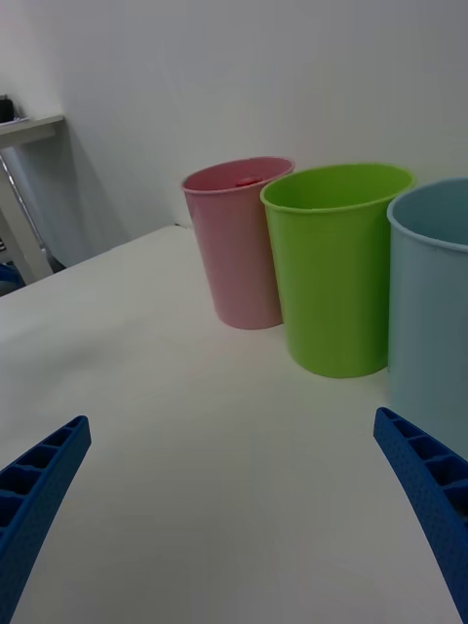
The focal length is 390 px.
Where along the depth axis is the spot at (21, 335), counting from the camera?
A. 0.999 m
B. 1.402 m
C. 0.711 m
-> C.
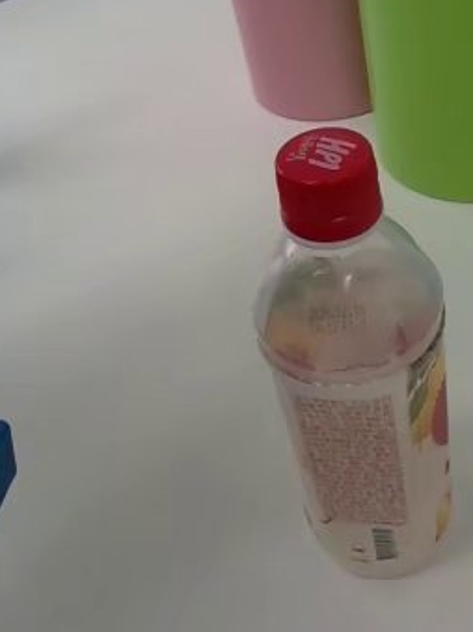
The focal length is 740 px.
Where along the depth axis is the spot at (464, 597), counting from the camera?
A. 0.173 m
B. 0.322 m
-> B.
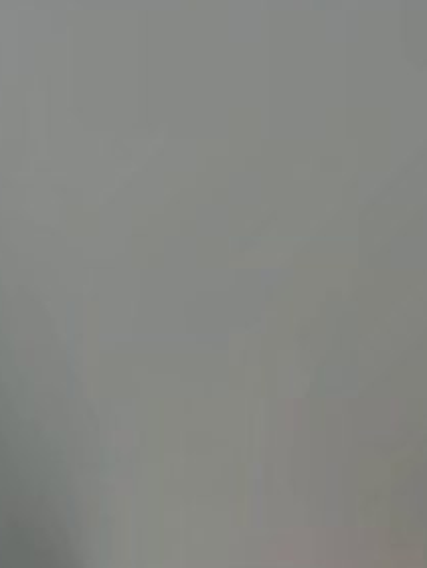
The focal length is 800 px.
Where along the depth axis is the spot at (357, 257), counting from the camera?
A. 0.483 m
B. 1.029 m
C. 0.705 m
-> A.
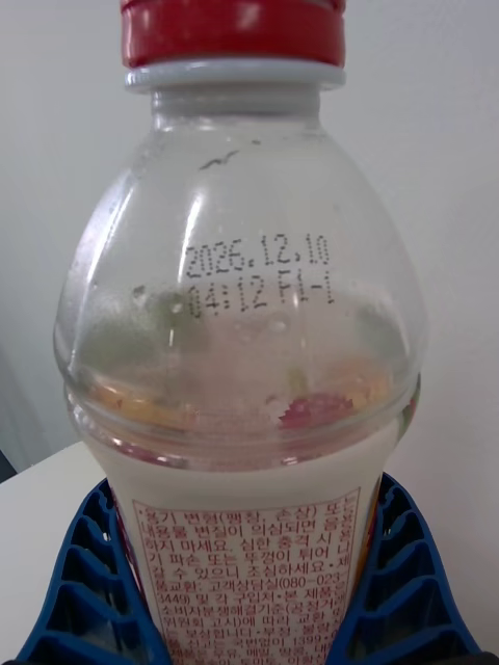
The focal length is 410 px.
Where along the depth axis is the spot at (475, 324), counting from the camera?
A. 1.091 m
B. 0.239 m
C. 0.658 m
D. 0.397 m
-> B.
